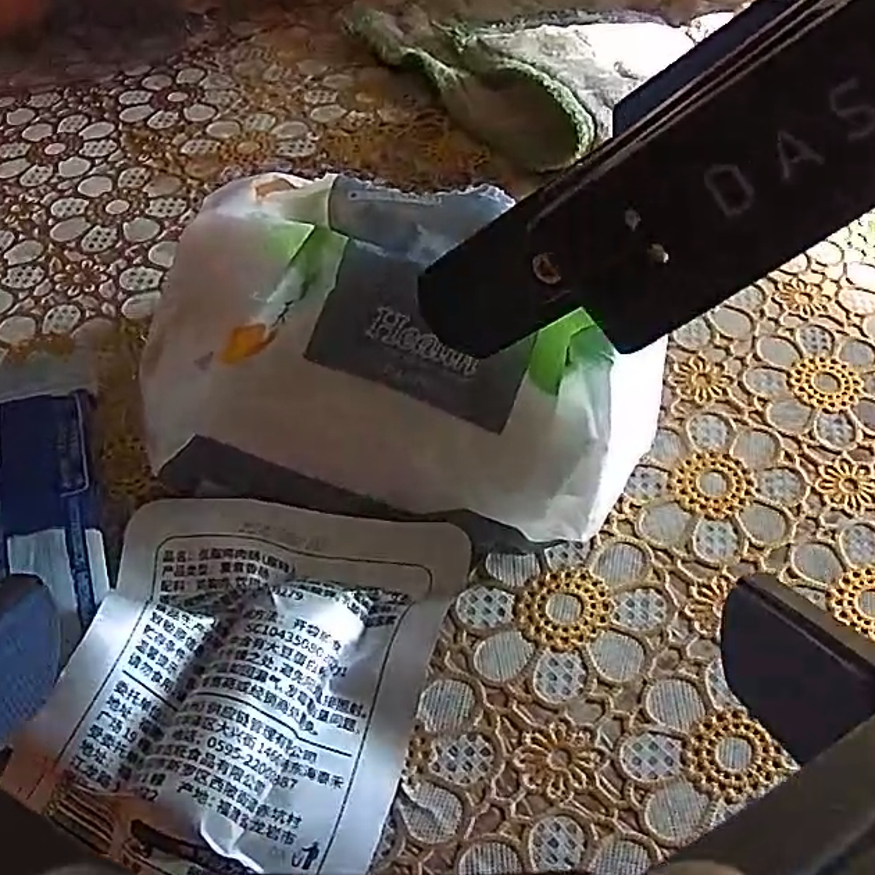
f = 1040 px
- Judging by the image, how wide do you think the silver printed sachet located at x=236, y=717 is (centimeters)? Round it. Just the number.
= 6
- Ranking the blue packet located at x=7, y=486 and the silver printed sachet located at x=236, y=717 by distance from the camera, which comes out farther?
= blue packet
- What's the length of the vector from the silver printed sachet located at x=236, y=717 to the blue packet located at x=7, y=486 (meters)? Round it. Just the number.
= 0.08
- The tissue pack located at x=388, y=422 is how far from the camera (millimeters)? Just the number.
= 218
